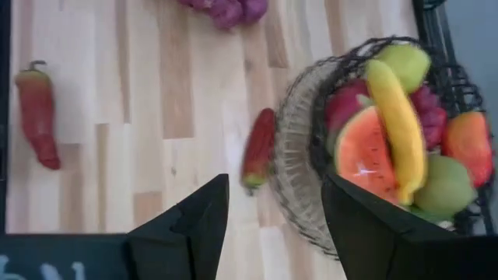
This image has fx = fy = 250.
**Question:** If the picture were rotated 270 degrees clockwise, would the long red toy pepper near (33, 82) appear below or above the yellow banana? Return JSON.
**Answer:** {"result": "below"}

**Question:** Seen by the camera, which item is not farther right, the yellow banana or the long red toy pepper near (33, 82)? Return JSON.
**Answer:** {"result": "the long red toy pepper"}

